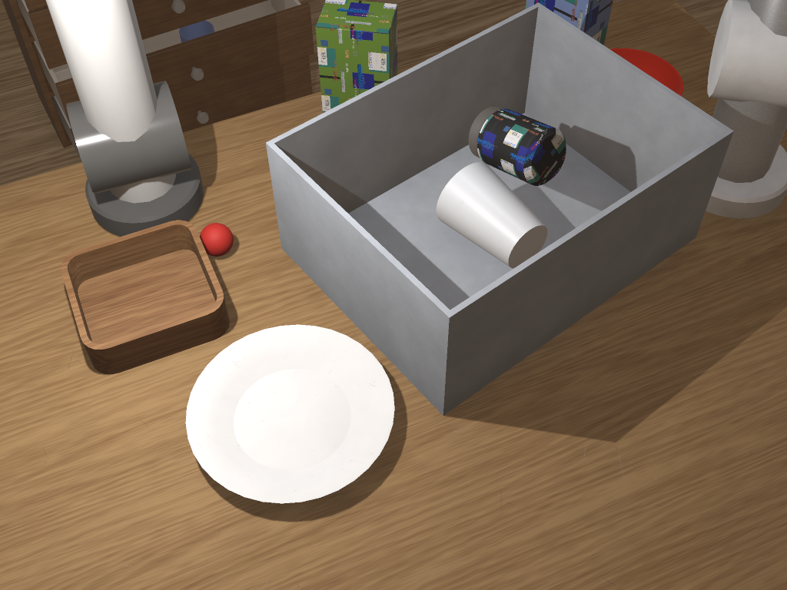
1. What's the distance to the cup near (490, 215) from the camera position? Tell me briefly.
Somewhere near 42.4 inches.
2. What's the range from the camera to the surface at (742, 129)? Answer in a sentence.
It's about 43.5 inches away.
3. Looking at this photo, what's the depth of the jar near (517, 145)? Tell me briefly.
41.8 inches or so.
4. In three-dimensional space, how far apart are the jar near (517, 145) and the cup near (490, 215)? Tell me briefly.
Somewhere around 3.3 inches.
